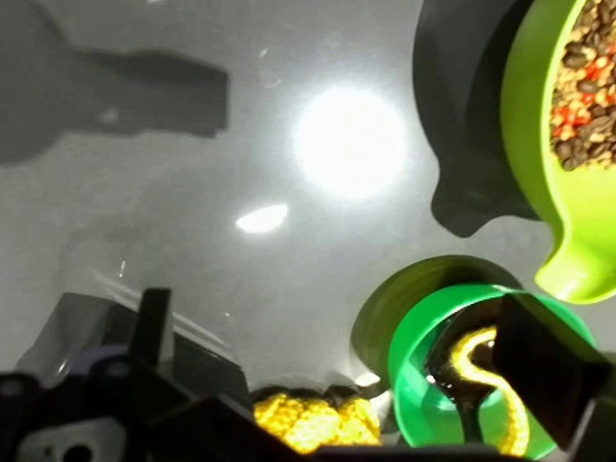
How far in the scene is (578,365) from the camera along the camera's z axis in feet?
0.44

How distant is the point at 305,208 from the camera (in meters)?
0.36

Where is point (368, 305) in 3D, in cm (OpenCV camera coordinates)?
(3.7, 4.7, 38.7)

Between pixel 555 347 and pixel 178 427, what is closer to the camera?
pixel 178 427

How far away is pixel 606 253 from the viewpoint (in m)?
0.33

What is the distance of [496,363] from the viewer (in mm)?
170

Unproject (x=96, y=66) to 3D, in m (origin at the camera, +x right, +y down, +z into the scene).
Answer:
(-0.112, -0.088, 0.312)

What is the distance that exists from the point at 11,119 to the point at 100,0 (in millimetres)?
79

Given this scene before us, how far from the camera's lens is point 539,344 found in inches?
5.82

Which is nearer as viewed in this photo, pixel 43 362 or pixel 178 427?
pixel 178 427

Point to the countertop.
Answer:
(184, 227)

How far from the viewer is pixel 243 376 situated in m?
0.38

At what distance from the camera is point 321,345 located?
38.9 cm

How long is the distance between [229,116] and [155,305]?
0.692ft

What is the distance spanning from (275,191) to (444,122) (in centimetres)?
10.4

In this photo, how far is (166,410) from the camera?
0.09 meters

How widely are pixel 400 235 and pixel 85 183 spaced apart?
189 mm
